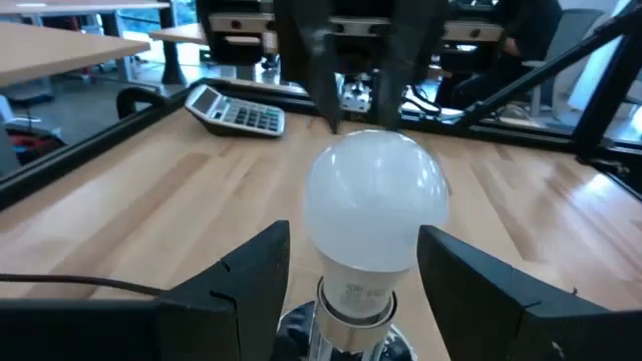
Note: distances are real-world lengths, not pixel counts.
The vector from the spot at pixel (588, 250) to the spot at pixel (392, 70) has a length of 0.333 m.
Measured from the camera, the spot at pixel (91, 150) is 0.389 m away.
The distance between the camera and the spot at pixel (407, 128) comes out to 0.602 m.
